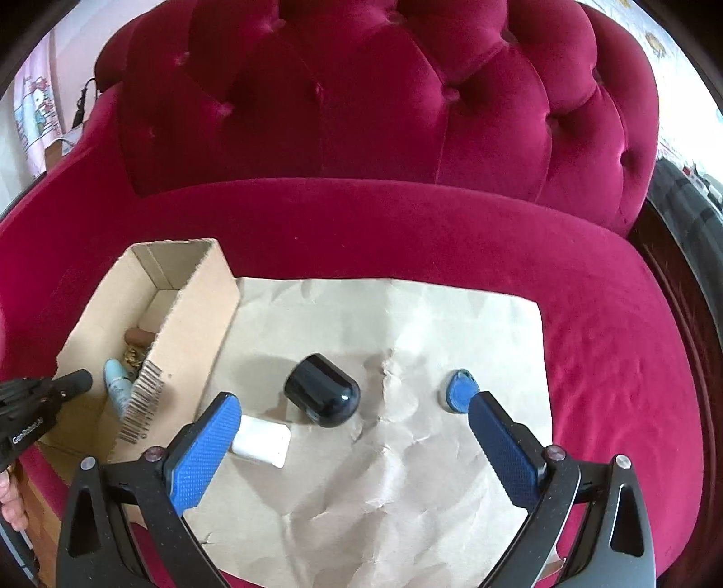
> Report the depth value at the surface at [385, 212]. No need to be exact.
It's roughly 31 centimetres from the lens.
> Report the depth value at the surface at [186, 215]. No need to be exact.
It's roughly 34 centimetres from the lens.
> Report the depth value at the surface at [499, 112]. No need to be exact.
It's roughly 28 centimetres from the lens.
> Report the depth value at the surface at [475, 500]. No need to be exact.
It's roughly 14 centimetres from the lens.
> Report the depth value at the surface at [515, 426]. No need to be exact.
It's roughly 8 centimetres from the lens.
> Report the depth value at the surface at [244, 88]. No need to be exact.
It's roughly 30 centimetres from the lens.
